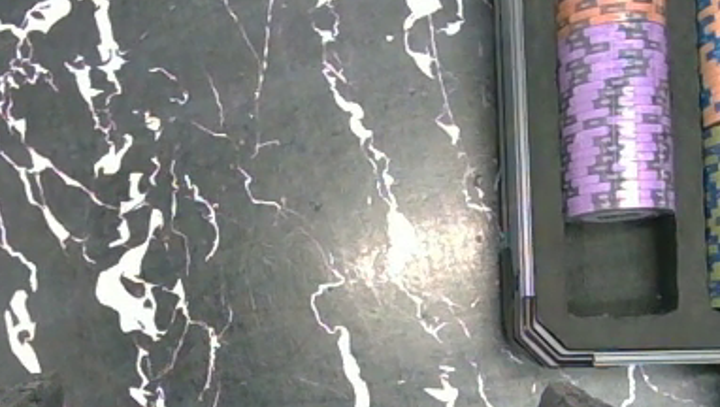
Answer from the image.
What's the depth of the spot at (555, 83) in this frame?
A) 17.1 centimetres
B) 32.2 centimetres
B
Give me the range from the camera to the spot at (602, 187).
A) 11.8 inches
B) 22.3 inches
A
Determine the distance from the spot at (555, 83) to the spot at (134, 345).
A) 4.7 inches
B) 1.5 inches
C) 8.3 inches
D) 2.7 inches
C
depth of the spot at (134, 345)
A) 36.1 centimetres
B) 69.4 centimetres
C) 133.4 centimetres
A
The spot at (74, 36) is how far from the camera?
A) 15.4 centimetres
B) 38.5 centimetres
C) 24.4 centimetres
B
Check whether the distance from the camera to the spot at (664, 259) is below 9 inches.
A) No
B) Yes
A
